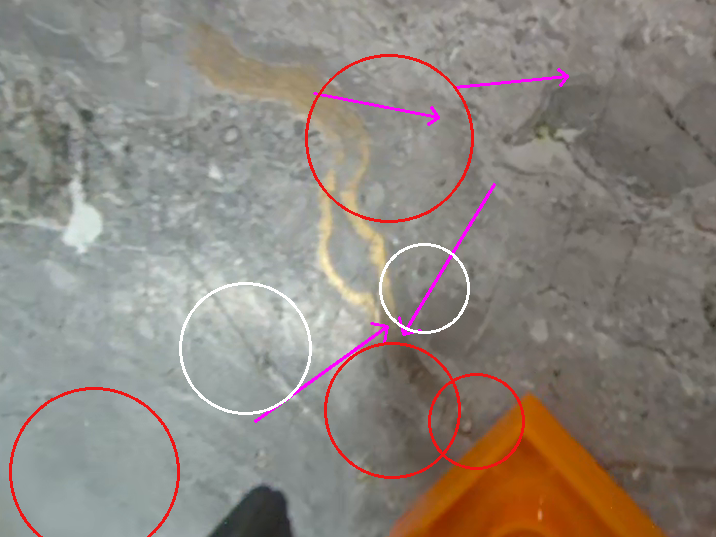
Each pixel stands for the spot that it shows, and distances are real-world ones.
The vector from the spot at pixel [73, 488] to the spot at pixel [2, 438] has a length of 0.6 inches.
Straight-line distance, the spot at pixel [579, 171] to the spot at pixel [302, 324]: 2.0 inches.
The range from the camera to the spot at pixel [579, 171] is 4.0 inches.
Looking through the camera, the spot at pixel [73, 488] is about 5.7 inches away.
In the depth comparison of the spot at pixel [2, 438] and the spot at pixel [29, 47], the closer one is the spot at pixel [29, 47].
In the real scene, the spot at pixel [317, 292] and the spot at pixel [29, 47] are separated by 2.3 inches, point to point.
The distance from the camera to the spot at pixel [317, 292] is 4.8 inches.
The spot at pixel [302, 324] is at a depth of 4.9 inches.
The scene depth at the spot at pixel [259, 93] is 4.5 inches.
